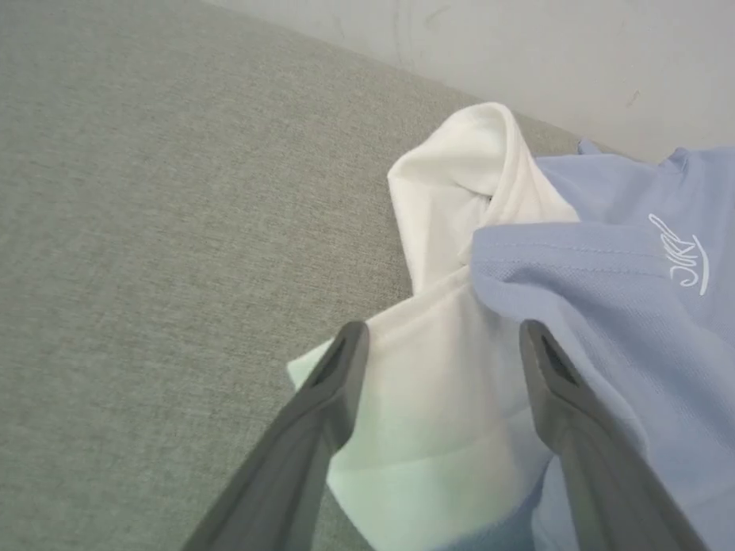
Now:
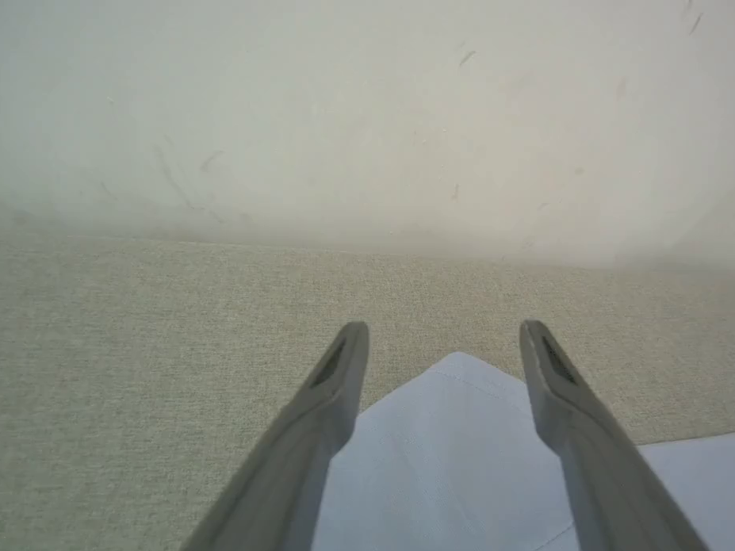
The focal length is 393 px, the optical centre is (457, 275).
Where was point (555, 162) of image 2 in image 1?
[727, 80]
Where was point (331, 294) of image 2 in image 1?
[527, 132]
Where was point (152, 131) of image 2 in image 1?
out of view
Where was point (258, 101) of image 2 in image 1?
out of view
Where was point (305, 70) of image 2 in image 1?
out of view
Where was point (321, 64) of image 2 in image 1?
out of view
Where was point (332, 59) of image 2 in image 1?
out of view
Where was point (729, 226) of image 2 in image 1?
out of view
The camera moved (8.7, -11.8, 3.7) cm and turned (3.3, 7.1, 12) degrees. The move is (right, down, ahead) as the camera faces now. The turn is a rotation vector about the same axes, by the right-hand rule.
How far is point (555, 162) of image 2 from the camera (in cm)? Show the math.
In image 1: (727, 80)
Lens distortion: too large to triangulate
Estimated depth ≈ 42.1 cm
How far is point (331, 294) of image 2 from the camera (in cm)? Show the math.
In image 1: (527, 132)
Lens distortion: small
Without the rotation = (527, 132) rotated by (-3.3, -7.1, -12) degrees = (449, 152)
Disparity in y = 152 − 294 = -142 px
Pixels from centre = 152 − 275 = -123 px
Depth = (focal length × move down − pixels from centre × move ahead) ÷ disparity = (393 × (-11.8) − (-123) × 3.7) ÷ (-142) = (-4637.4 − (-455.1)) ÷ (-142) = -4182.3 ÷ (-142) = 29.5 cm
